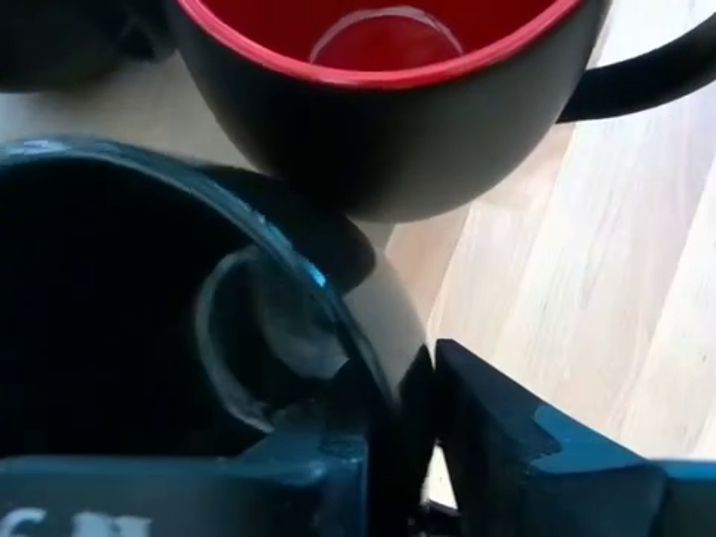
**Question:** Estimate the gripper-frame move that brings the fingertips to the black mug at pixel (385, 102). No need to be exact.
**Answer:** 1 centimeter left, 5 centimeters up and 1 centimeter back

